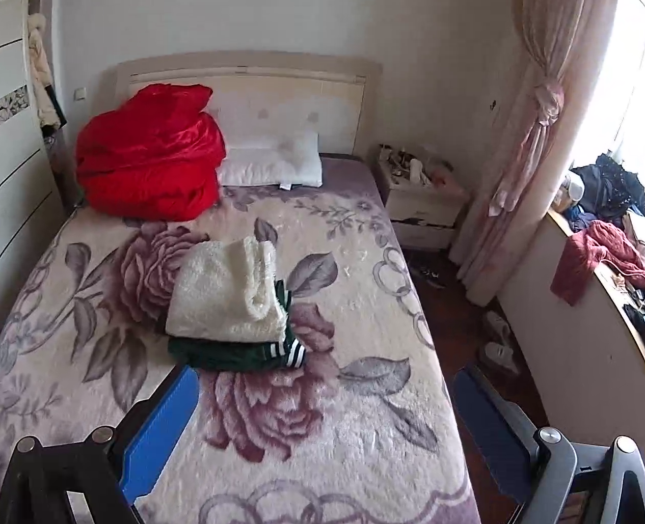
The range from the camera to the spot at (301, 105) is 145.4 centimeters.
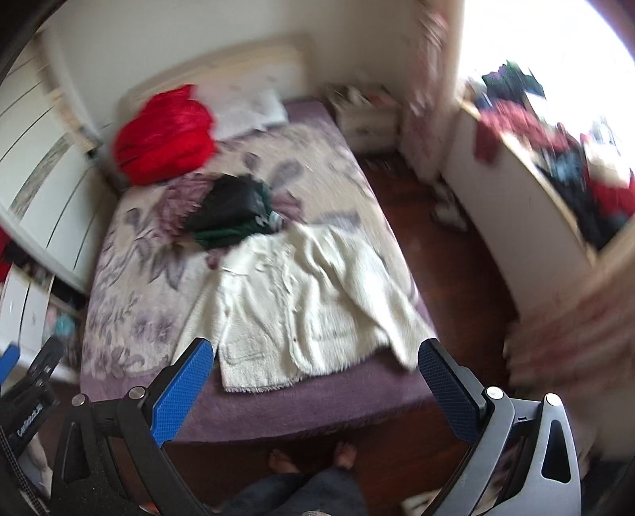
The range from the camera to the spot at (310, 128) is 116.4 centimeters.
